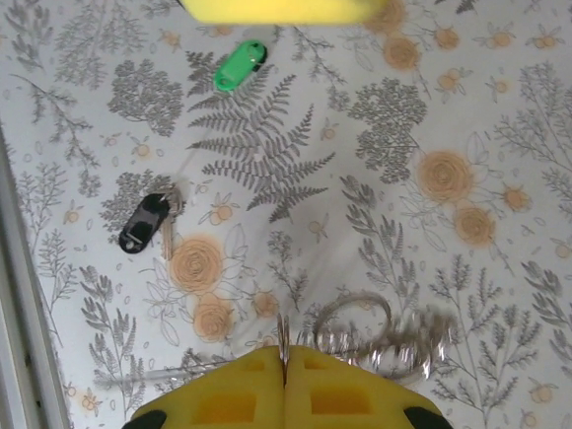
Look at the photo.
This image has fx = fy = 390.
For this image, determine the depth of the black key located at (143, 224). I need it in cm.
27.9 centimeters

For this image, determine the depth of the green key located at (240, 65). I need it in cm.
30.2 centimeters

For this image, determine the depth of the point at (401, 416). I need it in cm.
6.0 centimeters

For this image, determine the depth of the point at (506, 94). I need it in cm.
30.3 centimeters

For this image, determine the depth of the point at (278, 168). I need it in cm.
29.1 centimeters

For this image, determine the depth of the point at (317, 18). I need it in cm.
7.0 centimeters

